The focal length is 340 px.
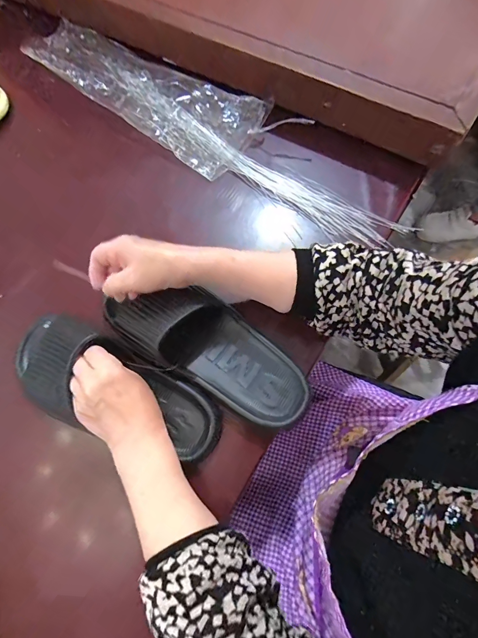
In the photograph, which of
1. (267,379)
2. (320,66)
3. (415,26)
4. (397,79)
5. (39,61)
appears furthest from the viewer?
(397,79)

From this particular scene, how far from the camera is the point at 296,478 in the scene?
0.543m

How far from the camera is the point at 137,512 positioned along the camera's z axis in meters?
0.305

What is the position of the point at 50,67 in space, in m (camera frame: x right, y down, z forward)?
(-0.322, -0.431, 0.584)

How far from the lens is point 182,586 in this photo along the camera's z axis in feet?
0.865

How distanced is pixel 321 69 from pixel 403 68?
49.1cm

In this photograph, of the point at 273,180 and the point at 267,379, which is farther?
the point at 273,180

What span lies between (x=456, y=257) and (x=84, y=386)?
1.471 m

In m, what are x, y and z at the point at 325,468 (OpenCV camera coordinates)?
(0.126, 0.218, 0.488)

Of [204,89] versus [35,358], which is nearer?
[35,358]

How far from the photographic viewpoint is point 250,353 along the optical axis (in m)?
0.407

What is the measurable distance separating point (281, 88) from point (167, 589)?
63.2cm

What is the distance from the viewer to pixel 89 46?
60.9cm

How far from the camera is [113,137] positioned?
560 mm

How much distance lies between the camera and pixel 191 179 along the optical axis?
53.1 cm

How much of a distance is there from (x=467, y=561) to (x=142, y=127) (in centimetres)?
63.0

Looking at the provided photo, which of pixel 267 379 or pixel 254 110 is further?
pixel 254 110

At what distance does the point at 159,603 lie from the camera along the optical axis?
0.264m

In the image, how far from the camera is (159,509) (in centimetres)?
29.9

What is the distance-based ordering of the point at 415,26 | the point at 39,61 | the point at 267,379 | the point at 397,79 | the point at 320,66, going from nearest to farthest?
the point at 267,379
the point at 320,66
the point at 39,61
the point at 415,26
the point at 397,79

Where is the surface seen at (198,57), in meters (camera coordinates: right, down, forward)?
(-0.067, -0.435, 0.566)

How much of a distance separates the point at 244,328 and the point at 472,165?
1.681m

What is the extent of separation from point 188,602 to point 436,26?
1.030 meters
